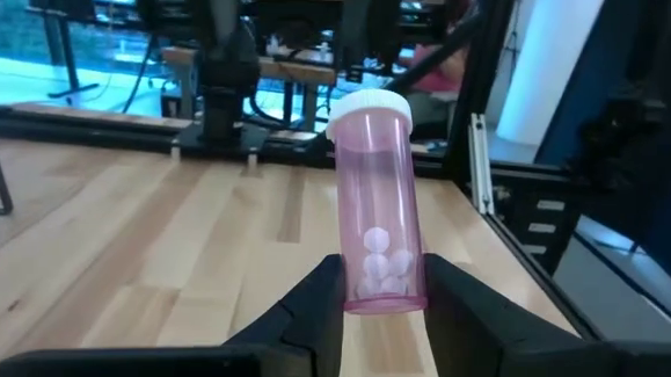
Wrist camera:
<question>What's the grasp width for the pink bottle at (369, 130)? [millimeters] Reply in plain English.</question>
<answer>In reality, the pink bottle at (369, 130) is 21 mm wide.</answer>
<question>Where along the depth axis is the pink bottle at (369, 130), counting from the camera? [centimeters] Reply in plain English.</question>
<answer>In this image, the depth of the pink bottle at (369, 130) is roughly 10.7 cm.</answer>
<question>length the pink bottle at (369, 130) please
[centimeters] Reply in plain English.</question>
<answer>Tip to tip, the pink bottle at (369, 130) measures about 6.2 cm.</answer>
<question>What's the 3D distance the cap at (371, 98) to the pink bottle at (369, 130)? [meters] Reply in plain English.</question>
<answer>The vector from the cap at (371, 98) to the pink bottle at (369, 130) has a length of 0.010 m.</answer>
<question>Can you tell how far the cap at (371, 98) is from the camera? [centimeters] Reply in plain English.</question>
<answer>From the viewpoint of this photo, the cap at (371, 98) is 10.8 cm away.</answer>
